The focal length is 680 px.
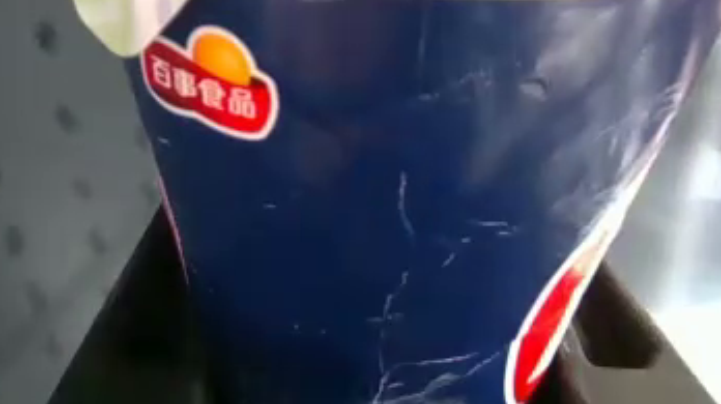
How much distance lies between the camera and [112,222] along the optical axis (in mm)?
203

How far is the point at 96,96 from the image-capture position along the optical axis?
170 millimetres

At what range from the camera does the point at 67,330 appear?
0.671 feet

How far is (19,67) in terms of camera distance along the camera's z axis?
0.143 metres

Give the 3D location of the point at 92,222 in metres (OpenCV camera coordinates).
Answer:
(-0.079, 0.006, 0.193)

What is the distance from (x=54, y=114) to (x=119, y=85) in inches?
0.90

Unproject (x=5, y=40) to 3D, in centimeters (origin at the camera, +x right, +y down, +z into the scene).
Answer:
(-7.5, -3.4, 13.6)

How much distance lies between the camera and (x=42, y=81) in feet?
0.495

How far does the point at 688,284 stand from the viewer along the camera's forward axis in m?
0.292

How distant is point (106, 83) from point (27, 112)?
0.026 m

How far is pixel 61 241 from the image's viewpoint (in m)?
0.184

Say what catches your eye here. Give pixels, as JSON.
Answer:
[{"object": "can", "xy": [425, 206]}]

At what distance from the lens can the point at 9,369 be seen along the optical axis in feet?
0.607
